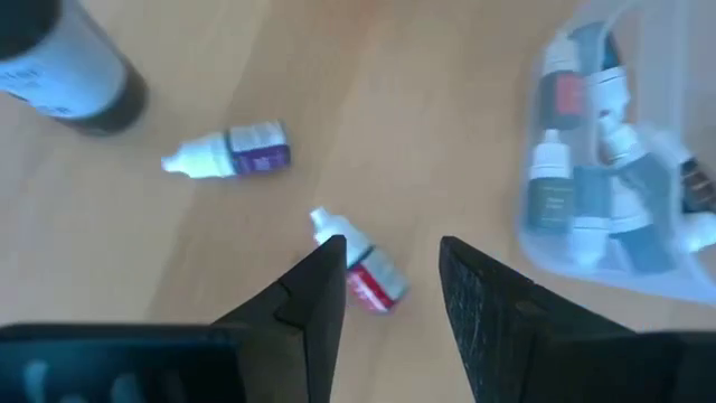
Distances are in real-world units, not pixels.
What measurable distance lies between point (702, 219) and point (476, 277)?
16.4 cm

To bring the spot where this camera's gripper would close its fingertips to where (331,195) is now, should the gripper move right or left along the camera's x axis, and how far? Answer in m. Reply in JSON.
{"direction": "left", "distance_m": 0.022}

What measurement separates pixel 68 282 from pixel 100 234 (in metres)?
0.02

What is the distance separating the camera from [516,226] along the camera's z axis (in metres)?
0.17

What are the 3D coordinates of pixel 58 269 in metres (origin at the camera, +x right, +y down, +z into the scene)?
(-0.112, 0.025, 0.134)

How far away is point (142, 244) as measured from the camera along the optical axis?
0.14 meters

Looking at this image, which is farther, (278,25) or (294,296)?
(278,25)

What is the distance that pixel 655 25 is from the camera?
20.8cm

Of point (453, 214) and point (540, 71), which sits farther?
point (540, 71)

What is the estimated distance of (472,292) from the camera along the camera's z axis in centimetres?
8.4

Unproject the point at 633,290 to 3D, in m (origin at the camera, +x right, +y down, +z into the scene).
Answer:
(0.138, 0.044, 0.179)

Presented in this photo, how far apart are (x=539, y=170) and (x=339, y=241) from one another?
108 mm

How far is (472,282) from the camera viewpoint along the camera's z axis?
84 mm

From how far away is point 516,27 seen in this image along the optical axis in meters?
0.19

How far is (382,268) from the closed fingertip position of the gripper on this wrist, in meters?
0.03

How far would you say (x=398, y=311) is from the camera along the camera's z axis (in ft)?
0.51

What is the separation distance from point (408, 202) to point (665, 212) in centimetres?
12.2

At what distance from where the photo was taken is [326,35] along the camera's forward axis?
0.17m

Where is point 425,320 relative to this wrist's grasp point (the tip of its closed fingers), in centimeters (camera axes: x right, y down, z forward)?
(1.9, 3.3, 4.9)

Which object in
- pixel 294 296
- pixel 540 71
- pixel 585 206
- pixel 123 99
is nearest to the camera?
pixel 294 296

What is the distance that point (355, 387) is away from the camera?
0.484 feet

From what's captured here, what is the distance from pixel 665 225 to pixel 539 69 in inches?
3.80

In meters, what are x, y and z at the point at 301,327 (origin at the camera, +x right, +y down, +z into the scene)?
(-0.009, 0.021, 0.060)

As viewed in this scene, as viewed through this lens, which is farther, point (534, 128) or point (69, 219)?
point (534, 128)

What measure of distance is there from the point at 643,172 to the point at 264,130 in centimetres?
17.7

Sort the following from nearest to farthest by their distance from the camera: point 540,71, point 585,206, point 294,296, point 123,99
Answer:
point 294,296 → point 123,99 → point 585,206 → point 540,71

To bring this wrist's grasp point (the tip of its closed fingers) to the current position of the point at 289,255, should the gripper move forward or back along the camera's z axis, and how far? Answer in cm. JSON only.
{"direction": "forward", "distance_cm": 4.2}
